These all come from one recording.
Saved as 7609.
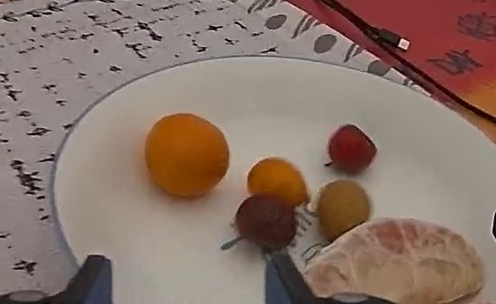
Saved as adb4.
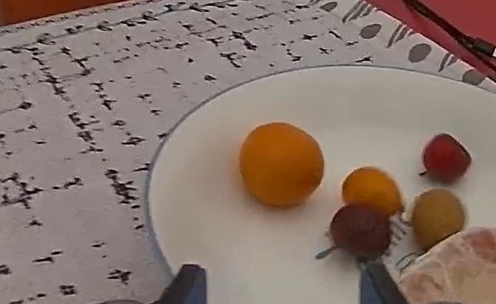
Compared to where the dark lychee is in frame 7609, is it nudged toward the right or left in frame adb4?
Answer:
right
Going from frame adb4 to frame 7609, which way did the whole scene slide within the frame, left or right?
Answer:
left
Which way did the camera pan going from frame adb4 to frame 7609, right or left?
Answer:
right
